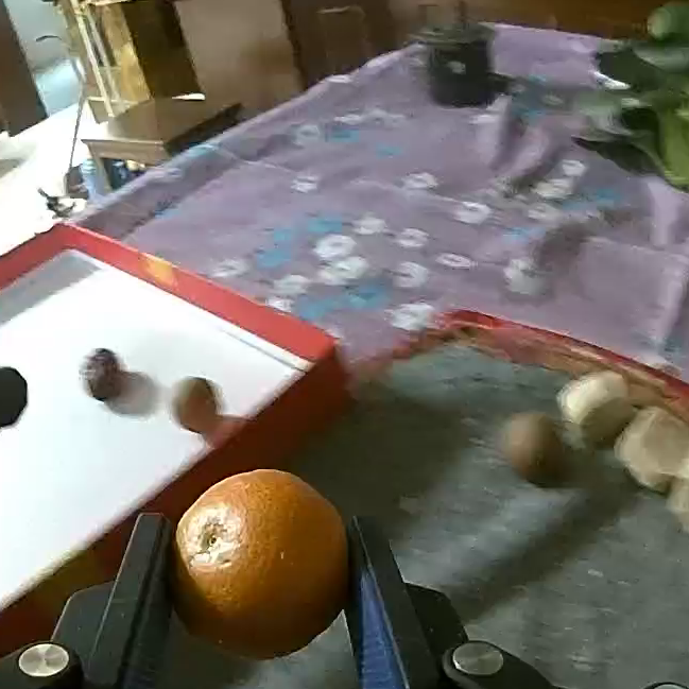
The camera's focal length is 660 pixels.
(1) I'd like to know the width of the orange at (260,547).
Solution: roughly 3 cm
